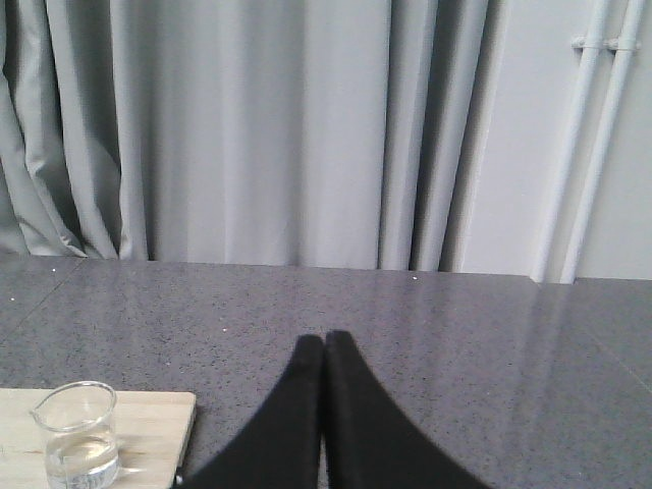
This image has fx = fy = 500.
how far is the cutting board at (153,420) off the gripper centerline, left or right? 5.5 inches left
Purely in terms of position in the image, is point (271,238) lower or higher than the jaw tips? higher
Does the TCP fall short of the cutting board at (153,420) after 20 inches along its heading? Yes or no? no
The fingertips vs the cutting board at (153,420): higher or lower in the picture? higher
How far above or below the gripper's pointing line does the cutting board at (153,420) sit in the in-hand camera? 8.4 inches down
